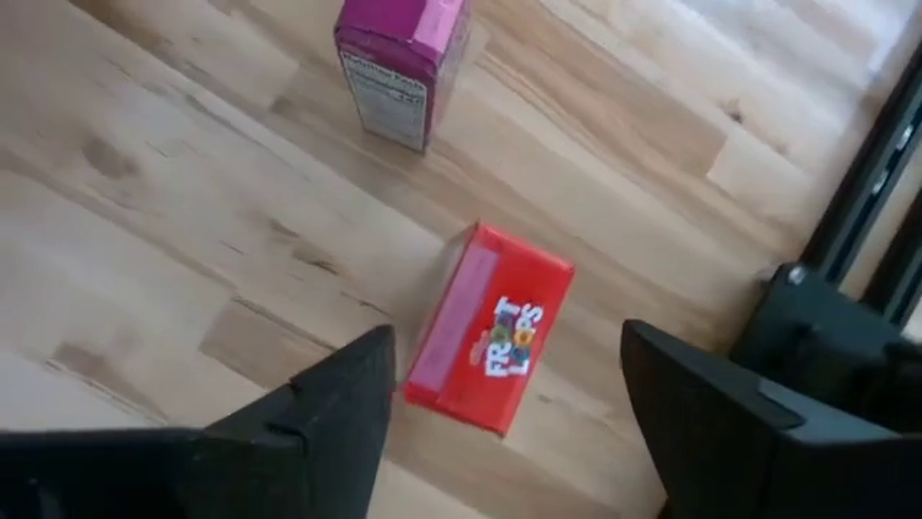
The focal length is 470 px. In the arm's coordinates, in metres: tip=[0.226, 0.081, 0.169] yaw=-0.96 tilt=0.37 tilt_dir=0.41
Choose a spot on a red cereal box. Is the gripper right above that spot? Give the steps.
Red cereal box: pixel (489, 346)
Where the gripper would land: (482, 308)
Gap right in the picture ≈ 0.002 m
Gap up in the picture ≈ -0.014 m
Picture right, in the arm's axes = (cos(yaw), sin(yaw)) = (cos(-0.96), sin(-0.96)) = (0.574, -0.819)
Picture up, in the arm's axes = (-sin(yaw), cos(yaw)) = (0.819, 0.574)
Move = gap right × picture right + gap up × picture up = 0.002 × (0.574, -0.819) + (-0.014) × (0.819, 0.574) = (-0.010, -0.010) m
Target = tip + move = (0.226, 0.081) + (-0.010, -0.010) = (0.216, 0.071) m
Distance to move = √((-0.010)² + (-0.010)²) = 0.014 m
Lined up (within 0.02 m)? 0.014 < 0.02, so yes
